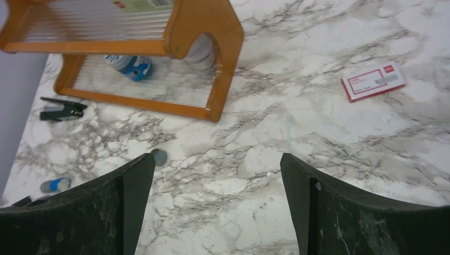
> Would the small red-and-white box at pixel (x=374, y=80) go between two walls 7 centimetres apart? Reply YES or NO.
YES
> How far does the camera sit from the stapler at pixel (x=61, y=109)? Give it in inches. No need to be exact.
23
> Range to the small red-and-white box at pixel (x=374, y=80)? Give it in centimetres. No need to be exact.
32
